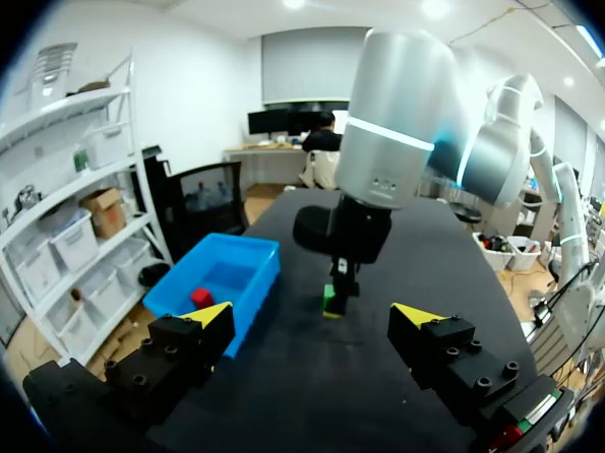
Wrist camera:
Prompt: Which has the larger depth value, point 401,162 or point 324,218? Return JSON.
Response: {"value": "point 324,218"}

Prompt: Estimate how far from the lens point 383,310 is. (Unit: m) Return JSON.
Response: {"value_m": 0.335}

Prompt: How far does point 374,96 lie from the point of view of this shot, in m? Return JSON.
Response: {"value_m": 0.153}

Prompt: How far is point 240,223 from me, looking through this camera, in m? Return JSON.
Response: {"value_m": 1.320}

Prompt: Which is nearer to the camera, would you say: point 132,193 or point 252,199? Return JSON.
Response: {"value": "point 132,193"}

Prompt: Estimate, in the real 3D scene, the distance from point 324,218 to point 132,193. (Unit: m) Return JSON.
Response: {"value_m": 1.805}

